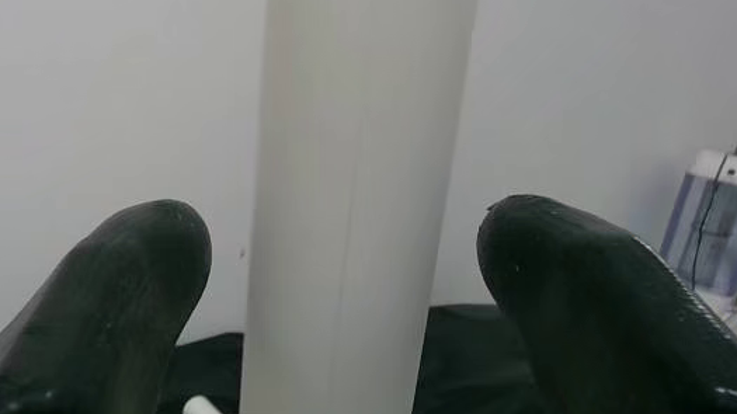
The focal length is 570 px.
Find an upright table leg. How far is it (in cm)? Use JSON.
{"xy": [362, 173], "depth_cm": 8.6}
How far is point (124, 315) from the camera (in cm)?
6.6
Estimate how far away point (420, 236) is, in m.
0.091
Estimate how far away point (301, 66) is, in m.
0.085
